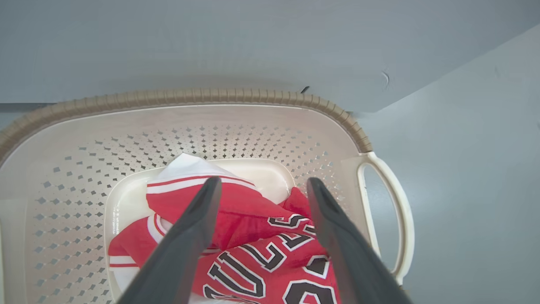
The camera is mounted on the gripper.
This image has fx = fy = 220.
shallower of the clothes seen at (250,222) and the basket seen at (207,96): the basket
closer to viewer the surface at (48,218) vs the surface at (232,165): the surface at (48,218)
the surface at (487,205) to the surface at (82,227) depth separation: 19.5 centimeters
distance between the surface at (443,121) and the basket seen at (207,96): 47.3 centimeters
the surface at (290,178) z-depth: 27.7 centimeters
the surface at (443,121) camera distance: 41.8 centimeters
